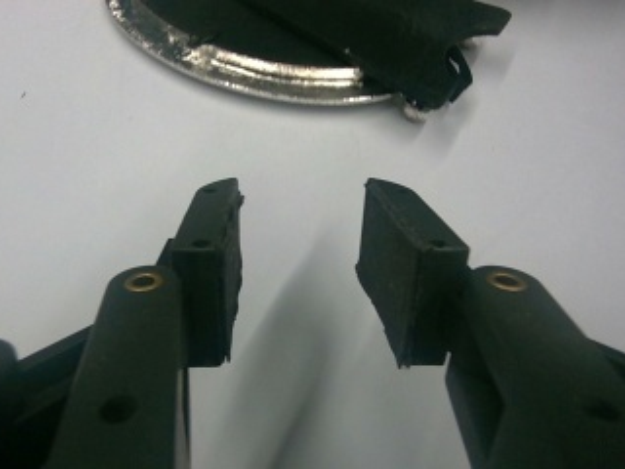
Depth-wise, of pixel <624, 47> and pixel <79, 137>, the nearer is pixel <79, 137>.
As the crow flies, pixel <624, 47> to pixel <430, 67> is 0.111m.
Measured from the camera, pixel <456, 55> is 0.173m away.
